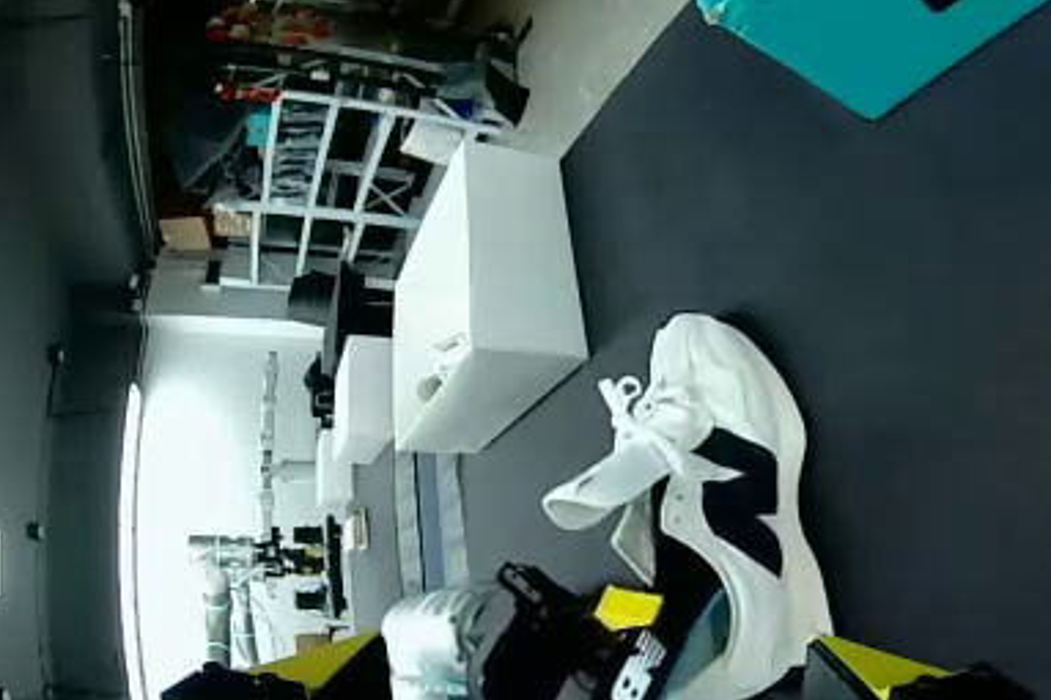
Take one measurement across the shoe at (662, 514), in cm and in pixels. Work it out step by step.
True size: about 16.5 cm
Edges: (564, 528), (798, 496)
Size in the image = sqrt((798 - 564)^2 + (528 - 496)^2) = 236 px
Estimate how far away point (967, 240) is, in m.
0.28
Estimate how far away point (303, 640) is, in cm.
381.4
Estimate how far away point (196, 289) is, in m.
4.16
